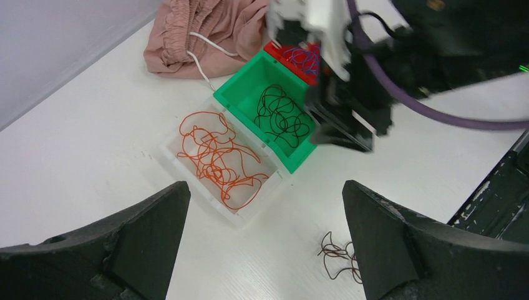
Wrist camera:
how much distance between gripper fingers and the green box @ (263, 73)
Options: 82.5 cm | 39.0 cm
39.0 cm
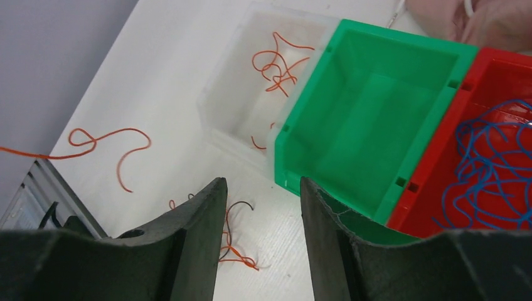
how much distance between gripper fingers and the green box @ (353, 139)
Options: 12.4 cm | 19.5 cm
19.5 cm
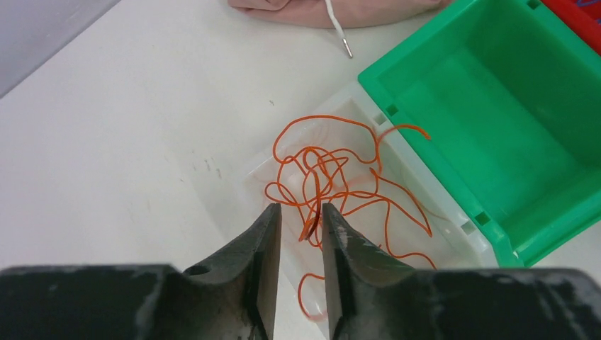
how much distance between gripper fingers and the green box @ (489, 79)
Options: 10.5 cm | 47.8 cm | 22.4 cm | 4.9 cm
22.4 cm
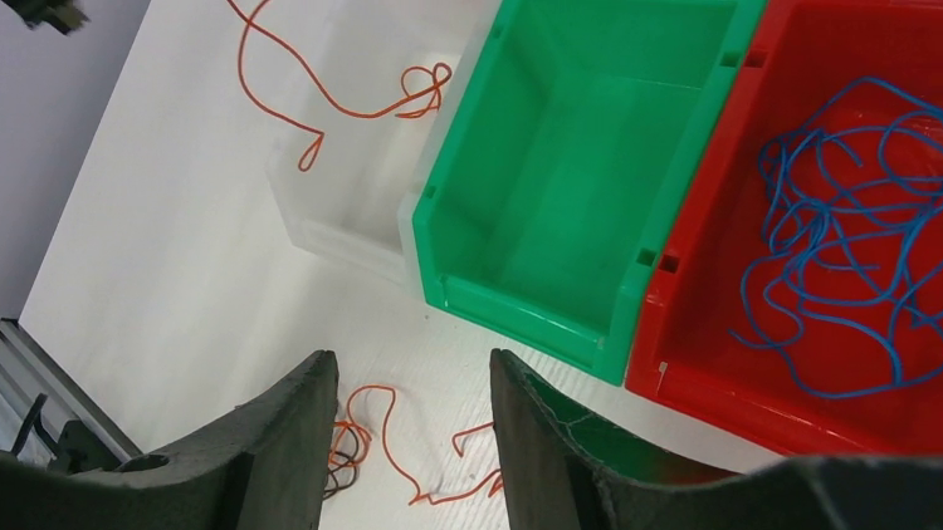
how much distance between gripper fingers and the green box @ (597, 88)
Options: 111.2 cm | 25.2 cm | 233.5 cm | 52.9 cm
25.2 cm
